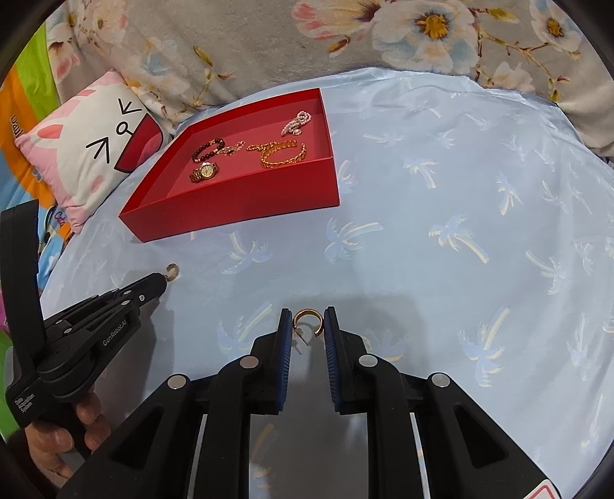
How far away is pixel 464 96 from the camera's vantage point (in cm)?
26.9

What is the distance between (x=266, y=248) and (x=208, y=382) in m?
0.13

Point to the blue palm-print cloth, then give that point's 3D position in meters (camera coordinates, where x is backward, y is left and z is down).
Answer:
[461,230], at (-0.164, -0.124, -0.022)

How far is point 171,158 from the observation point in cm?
30.1

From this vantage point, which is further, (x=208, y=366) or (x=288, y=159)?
(x=288, y=159)

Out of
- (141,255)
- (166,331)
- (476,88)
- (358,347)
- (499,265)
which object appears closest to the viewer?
(358,347)

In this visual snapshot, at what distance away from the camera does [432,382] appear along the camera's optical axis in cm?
6.3

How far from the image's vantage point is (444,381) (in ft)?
0.20

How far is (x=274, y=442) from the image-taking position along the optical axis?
105mm

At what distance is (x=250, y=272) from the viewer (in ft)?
0.59

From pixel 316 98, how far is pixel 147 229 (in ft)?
1.01

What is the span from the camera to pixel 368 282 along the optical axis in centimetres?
15.7

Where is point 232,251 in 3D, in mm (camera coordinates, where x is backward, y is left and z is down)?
(-199, 66, -6)

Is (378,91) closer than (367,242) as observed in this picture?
No

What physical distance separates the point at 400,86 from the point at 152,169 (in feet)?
1.35

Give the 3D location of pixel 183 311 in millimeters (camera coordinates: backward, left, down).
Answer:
(-171, 102, 44)

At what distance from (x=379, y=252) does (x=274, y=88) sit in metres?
0.45

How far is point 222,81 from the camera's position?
0.41 m
